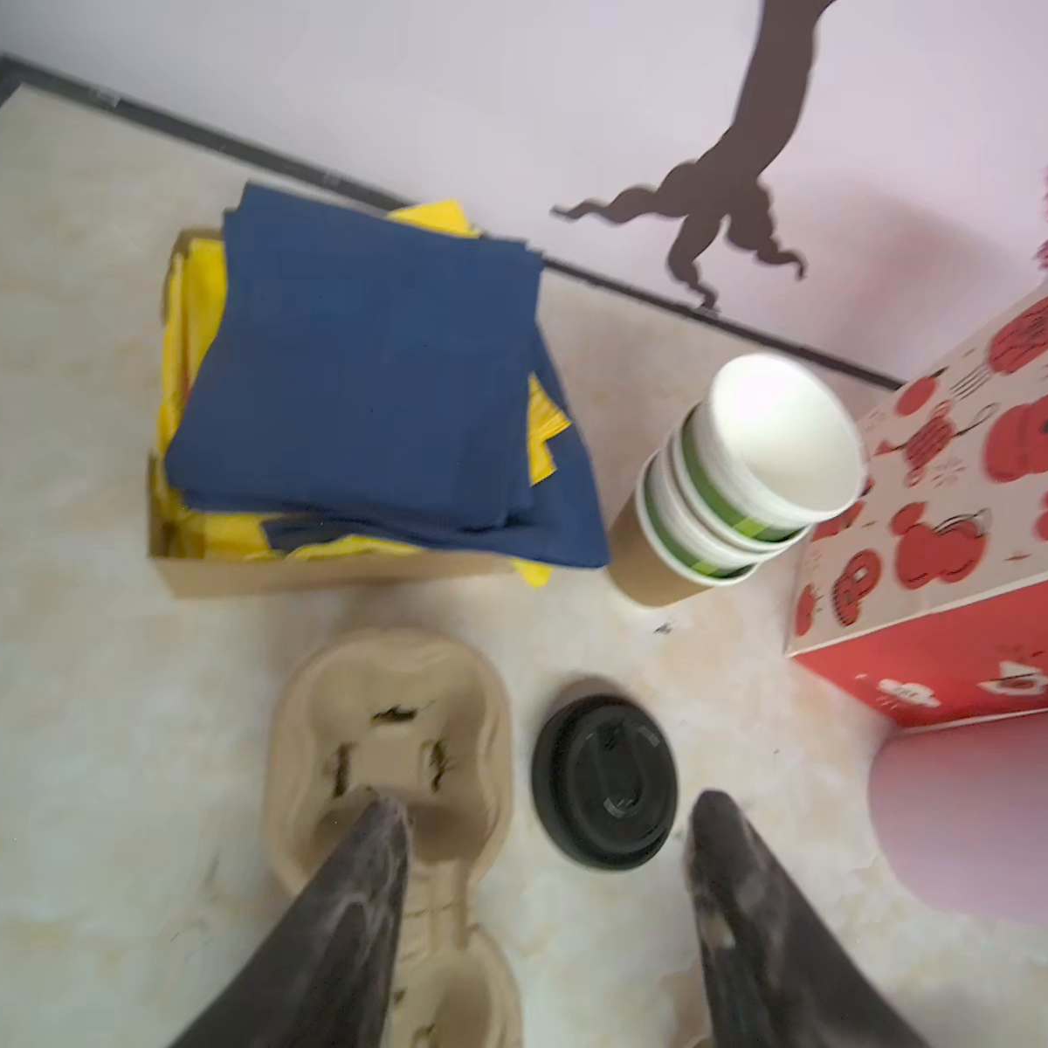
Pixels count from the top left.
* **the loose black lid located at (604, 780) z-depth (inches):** 13.0
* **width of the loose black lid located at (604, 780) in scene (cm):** 8.6
